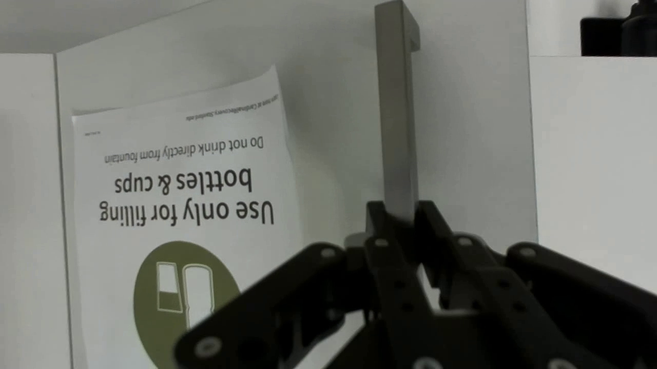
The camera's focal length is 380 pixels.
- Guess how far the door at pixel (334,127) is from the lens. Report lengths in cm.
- 20.9cm.
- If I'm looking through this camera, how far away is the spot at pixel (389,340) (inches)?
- 3.0in.
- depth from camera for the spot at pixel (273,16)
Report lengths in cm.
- 22.3cm.
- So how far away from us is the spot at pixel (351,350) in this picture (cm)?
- 8.4cm.
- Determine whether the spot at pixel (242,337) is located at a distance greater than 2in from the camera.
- Yes.
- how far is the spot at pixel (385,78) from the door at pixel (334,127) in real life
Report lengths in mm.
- 57mm.
